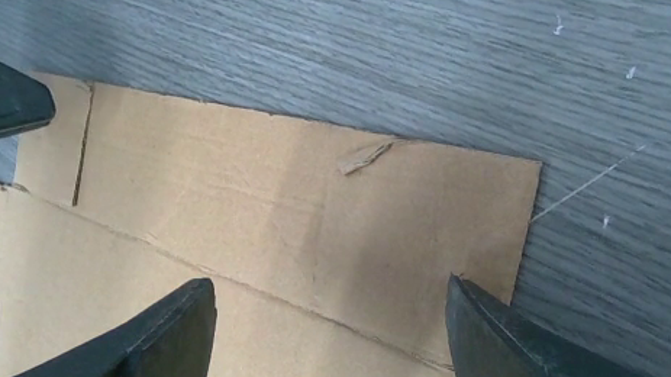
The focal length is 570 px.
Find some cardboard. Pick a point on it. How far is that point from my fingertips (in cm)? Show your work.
Where the fingertips would meet: pixel (325, 288), depth ~ 14.9 cm
Cardboard: pixel (244, 192), depth ~ 19.7 cm
Forward = object depth - fingertip depth = 19.7 - 14.9 = 4.8 cm
Right of the fingertips ~ -2.9 cm
Down from the fingertips ~ -2.7 cm
Distance = sqrt(forward**2 + right**2 + down**2) = sqrt(4.8**2 + (-2.9)**2 + (-2.7)**2) = 6.2 cm
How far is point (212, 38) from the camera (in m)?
0.207
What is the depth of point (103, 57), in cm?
24.4
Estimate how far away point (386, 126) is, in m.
0.167
